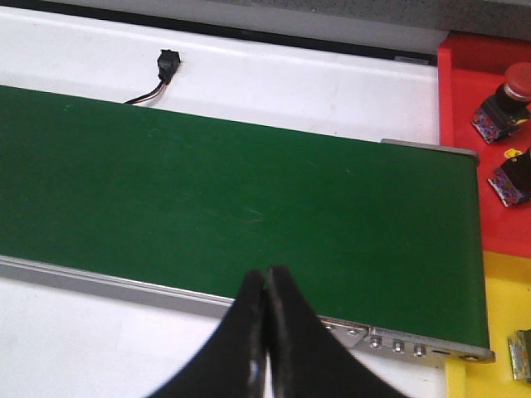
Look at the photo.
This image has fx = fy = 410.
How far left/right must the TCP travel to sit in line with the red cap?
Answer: Right by 219 mm.
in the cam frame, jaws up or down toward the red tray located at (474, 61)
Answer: Up.
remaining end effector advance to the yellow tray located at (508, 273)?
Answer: Approximately 198 mm.
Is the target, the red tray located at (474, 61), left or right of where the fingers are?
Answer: Right.
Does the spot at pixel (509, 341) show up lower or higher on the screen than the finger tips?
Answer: Lower.
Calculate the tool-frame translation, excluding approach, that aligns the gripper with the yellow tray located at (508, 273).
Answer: Right by 198 mm; down by 113 mm.
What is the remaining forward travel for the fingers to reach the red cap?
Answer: Approximately 278 mm.
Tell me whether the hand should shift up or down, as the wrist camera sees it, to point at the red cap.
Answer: Up.
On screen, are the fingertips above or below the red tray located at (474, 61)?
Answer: Below.
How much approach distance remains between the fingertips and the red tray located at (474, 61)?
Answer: Approximately 377 mm.
